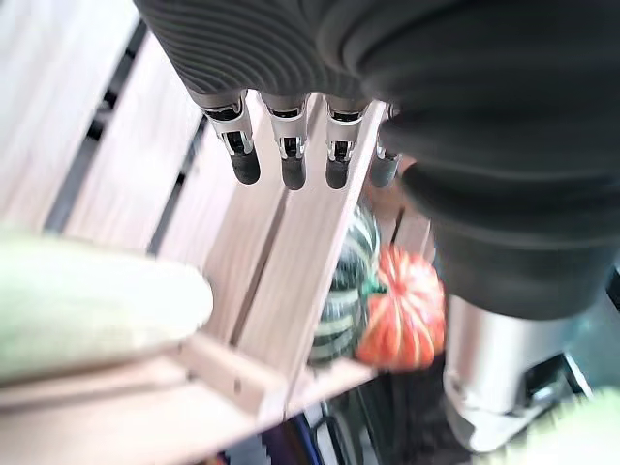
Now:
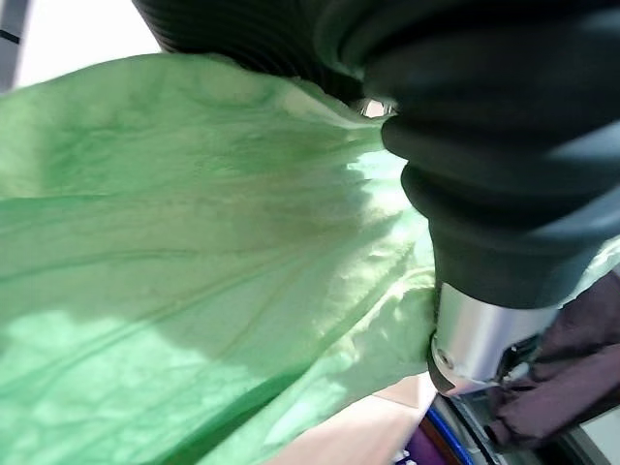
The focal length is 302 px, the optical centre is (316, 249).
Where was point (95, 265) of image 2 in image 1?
out of view
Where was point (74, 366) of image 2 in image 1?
out of view
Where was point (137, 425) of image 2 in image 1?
out of view
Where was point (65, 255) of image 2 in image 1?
out of view
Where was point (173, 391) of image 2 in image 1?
out of view
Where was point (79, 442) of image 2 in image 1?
out of view
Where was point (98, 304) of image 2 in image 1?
out of view
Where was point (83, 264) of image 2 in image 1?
out of view
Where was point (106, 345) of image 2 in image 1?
out of view
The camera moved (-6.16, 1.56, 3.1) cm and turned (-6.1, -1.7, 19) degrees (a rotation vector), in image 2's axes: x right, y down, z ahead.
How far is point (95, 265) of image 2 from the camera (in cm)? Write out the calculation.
Same point in image 1: out of view, so can't triangulate
Depth by eye: about 9.8 cm
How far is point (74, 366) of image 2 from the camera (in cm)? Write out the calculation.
Same point in image 1: out of view, so can't triangulate
Depth by eye: about 8.9 cm
